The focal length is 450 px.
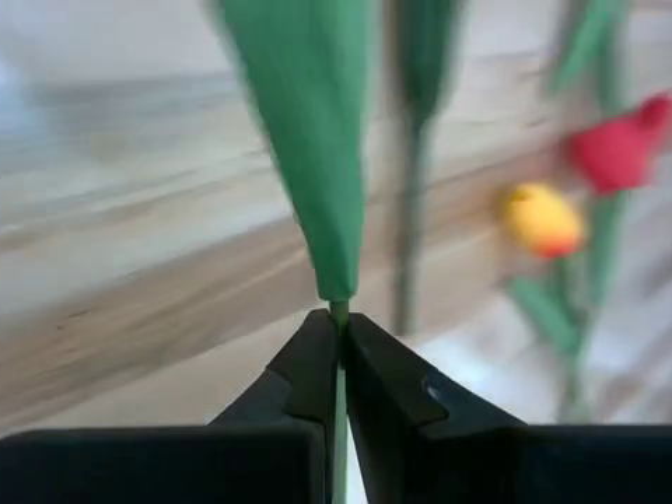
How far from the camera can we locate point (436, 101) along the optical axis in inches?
7.87

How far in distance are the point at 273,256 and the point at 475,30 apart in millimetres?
153

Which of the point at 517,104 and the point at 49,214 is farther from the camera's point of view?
the point at 517,104

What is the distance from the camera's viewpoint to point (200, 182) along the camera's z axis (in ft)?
0.47

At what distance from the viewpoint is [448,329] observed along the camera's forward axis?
0.25 meters

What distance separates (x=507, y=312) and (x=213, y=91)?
0.22 metres

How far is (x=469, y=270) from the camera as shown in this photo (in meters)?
0.25

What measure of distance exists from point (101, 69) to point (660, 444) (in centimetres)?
13.7

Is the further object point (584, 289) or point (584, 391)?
point (584, 391)

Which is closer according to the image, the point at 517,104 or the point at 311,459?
the point at 311,459

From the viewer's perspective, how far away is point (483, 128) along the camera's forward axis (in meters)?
0.24

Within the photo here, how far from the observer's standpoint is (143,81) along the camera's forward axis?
12.6cm

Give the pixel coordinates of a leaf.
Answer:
(314, 125)

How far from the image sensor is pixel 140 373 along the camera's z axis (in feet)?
0.45

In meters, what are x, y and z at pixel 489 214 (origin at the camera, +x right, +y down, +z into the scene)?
(0.083, -0.020, 0.257)

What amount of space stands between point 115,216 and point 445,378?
0.333 feet

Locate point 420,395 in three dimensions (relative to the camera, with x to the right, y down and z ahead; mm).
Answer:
(12, 21, 67)

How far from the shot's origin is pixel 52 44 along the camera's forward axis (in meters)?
0.11
